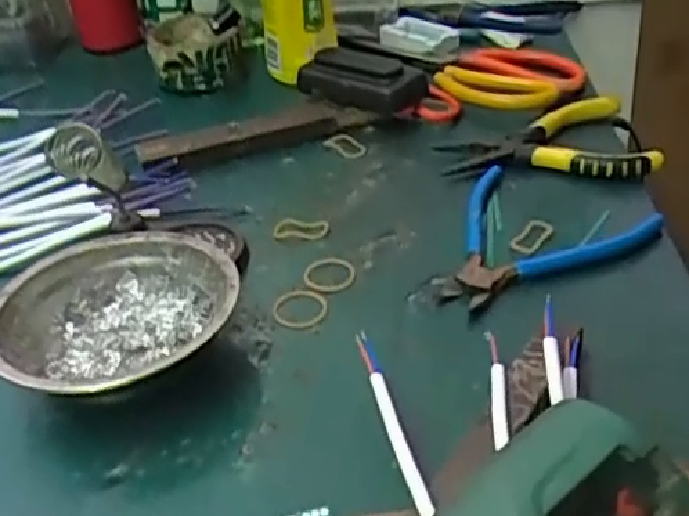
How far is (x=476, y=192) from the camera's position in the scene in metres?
0.515

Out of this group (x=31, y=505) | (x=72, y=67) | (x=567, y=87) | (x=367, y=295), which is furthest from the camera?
(x=72, y=67)

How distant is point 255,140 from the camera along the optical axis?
594 mm

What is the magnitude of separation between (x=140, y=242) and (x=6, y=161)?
16.6 centimetres

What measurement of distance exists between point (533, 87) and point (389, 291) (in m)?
0.215

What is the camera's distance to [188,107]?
2.197 feet

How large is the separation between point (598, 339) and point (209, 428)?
202 millimetres

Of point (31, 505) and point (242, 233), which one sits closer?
point (31, 505)

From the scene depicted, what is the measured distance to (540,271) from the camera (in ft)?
1.499

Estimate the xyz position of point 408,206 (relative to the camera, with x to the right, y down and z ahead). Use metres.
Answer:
(0.041, -0.032, 0.520)

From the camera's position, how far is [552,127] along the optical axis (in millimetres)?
569

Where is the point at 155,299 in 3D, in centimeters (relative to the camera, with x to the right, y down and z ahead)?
(-10.6, 2.3, 46.4)

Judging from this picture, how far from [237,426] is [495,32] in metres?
0.406

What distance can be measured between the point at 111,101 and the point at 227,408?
0.341 meters

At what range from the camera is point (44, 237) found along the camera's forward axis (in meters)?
0.526

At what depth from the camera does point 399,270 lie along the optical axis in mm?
484

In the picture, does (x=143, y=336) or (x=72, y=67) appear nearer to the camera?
(x=143, y=336)

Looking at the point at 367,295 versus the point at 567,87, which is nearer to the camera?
the point at 367,295

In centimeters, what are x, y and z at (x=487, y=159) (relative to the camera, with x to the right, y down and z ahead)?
(9.6, -6.6, 54.8)

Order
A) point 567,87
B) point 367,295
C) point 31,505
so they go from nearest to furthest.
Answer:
point 31,505
point 367,295
point 567,87

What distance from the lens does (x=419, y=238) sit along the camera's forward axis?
19.71 inches

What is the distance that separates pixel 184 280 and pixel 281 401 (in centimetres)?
9.7

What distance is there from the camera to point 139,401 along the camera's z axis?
0.412m
